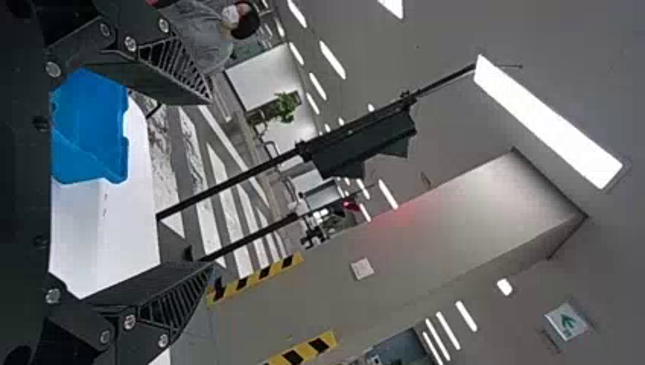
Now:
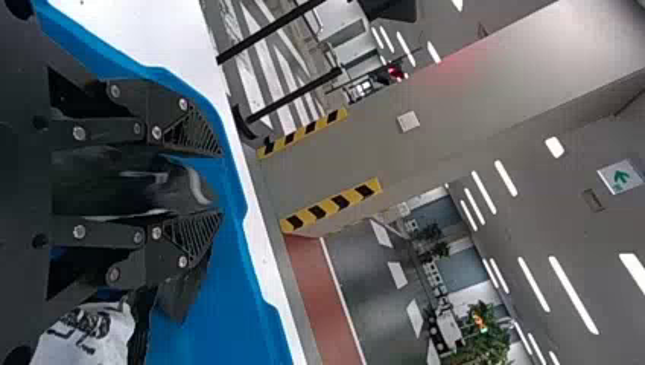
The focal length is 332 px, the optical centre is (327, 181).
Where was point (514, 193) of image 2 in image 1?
[475, 328]
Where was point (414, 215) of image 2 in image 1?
[377, 350]
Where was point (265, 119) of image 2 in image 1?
[220, 259]
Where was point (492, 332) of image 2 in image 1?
out of view
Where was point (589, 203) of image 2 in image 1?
[546, 344]
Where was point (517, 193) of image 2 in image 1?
[477, 328]
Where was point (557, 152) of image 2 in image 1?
[507, 291]
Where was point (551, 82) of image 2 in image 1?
[487, 235]
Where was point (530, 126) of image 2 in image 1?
[476, 275]
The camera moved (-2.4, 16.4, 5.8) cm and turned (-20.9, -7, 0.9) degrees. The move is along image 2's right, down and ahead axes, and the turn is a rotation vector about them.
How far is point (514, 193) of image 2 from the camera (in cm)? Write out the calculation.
Same point in image 1: (475, 328)
Lens distortion: small
Without the rotation = (475, 328) rotated by (20.9, 7, -0.9) degrees = (513, 200)
Shift in y = 200 - 193 = 7 px, too small to triangulate
Estimated depth ≈ 581.0 cm
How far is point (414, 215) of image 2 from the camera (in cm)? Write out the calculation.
Same point in image 1: (377, 350)
Lens distortion: small
Without the rotation = (377, 350) rotated by (20.9, 7, -0.9) degrees = (414, 218)
Shift in y = 218 - 215 = 3 px, too small to triangulate
Estimated depth ≈ 1100.8 cm
